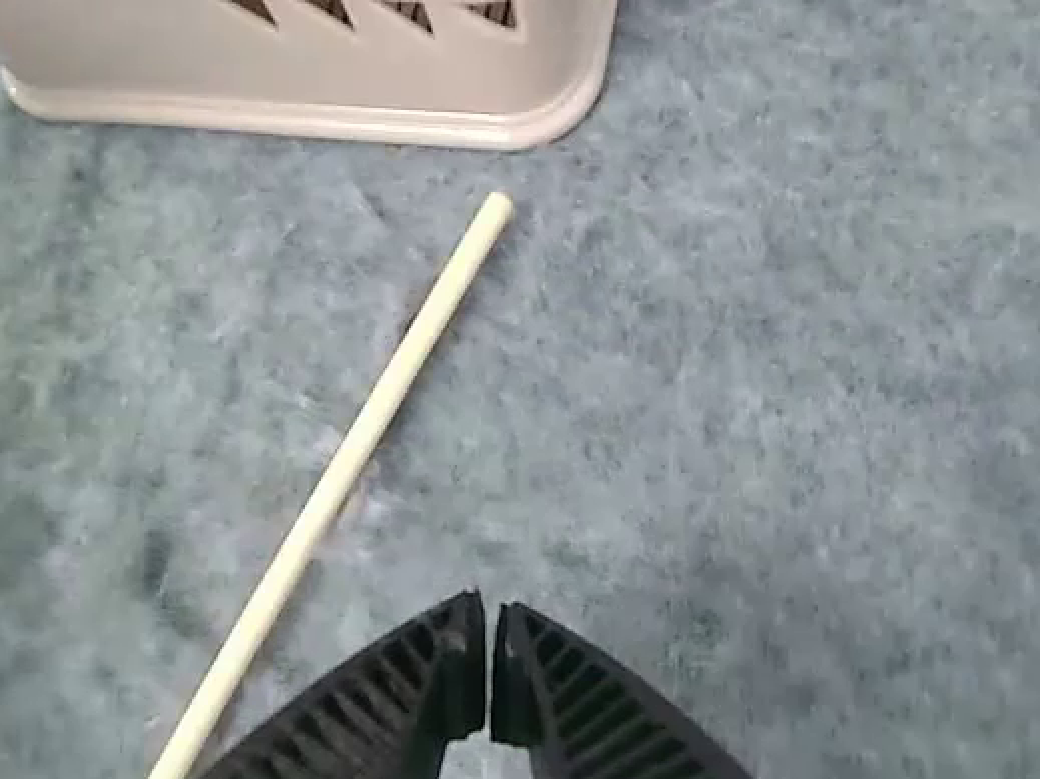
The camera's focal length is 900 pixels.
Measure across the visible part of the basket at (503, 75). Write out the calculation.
Physical span ≈ 13.7 cm
Edges: (5, 75), (602, 75)
Apparent span = 602 - 5 = 597 px
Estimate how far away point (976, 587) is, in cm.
15.7
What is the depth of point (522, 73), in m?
0.178
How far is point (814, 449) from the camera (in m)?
0.167
